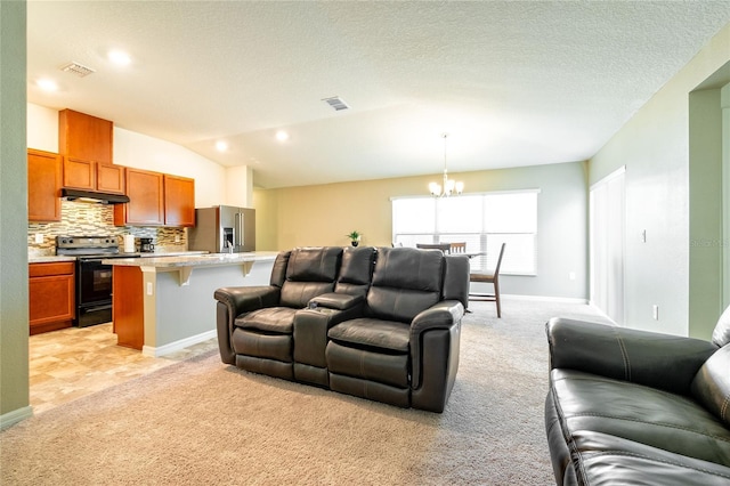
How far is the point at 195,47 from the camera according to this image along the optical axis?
2.95 metres

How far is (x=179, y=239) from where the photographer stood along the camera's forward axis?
6.09 meters

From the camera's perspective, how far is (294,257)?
10.4ft

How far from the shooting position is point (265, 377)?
8.36 ft

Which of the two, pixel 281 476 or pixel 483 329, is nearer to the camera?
pixel 281 476

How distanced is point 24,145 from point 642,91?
4893mm

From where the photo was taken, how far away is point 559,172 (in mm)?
5500

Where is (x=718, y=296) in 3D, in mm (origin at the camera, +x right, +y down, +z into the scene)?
(2609, 392, 2326)

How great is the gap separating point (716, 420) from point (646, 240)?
2.56m

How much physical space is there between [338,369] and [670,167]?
3200 millimetres

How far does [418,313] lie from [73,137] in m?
5.18

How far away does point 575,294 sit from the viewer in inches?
213

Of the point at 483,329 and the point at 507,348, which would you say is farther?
the point at 483,329

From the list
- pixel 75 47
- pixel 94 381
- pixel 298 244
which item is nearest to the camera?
pixel 94 381

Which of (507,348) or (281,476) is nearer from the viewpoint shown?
(281,476)

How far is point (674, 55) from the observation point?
2361mm

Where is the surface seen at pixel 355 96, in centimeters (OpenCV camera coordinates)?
(-12, -189, 405)

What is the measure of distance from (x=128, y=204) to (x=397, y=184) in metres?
4.78

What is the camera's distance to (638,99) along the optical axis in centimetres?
309

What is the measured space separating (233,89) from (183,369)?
3.12 m

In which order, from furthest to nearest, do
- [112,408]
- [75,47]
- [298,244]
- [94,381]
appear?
[298,244] > [75,47] > [94,381] > [112,408]

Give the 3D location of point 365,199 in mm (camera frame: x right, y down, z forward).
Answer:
(13, -979, 7016)

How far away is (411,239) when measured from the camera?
22.0ft
